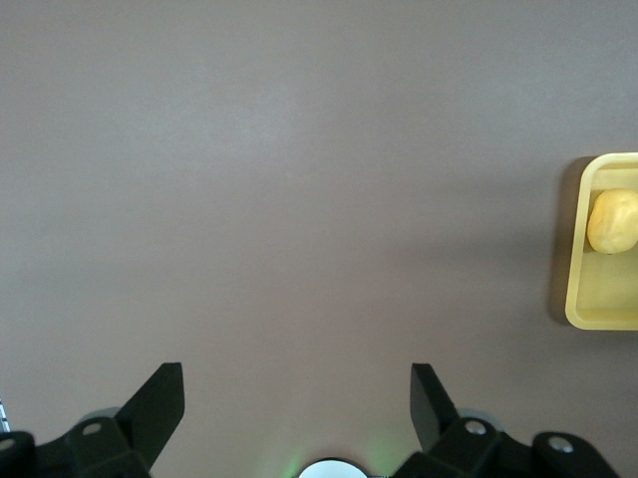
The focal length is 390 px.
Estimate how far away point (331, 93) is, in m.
0.566
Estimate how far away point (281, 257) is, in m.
0.634
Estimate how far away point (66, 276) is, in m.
0.685
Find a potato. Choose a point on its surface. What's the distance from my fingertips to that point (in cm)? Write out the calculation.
Where the fingertips would meet: at (297, 389), depth ~ 16.4 cm
Potato: at (612, 228), depth ~ 53.2 cm
Ahead = object depth - fingertip depth = 53.2 - 16.4 = 36.8 cm
Right of the fingertips ~ 41.5 cm
Down from the fingertips ~ -8.3 cm
Total distance = sqrt(ahead**2 + right**2 + down**2) = sqrt(36.8**2 + 41.5**2 + (-8.3)**2) = 56.1 cm
